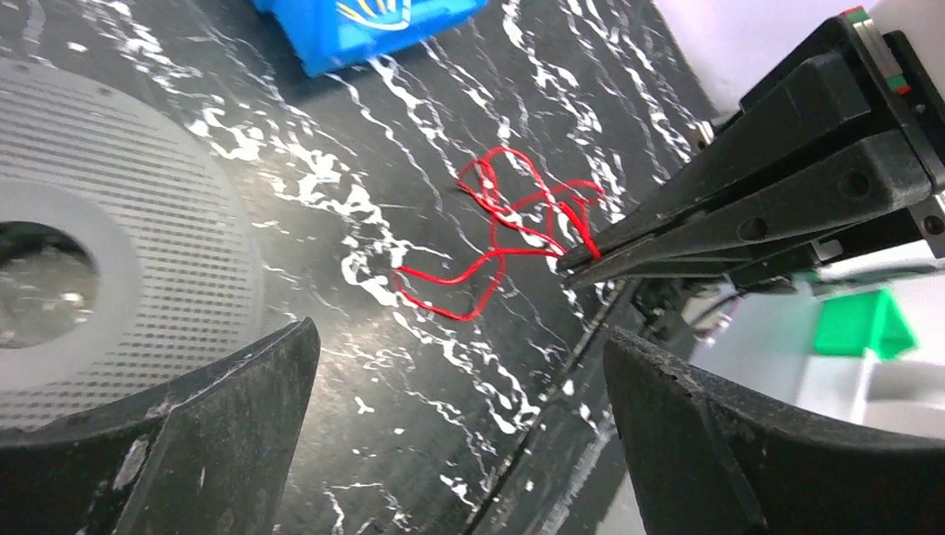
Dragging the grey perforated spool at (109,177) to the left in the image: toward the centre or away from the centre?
away from the centre
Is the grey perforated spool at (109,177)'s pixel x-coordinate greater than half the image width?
no
